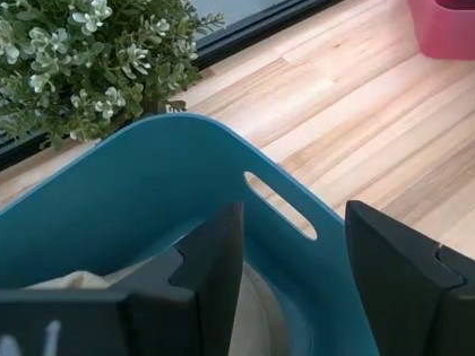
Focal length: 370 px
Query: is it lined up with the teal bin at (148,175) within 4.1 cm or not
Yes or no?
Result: No.
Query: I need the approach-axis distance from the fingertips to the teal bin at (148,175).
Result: Still 0.135 m.
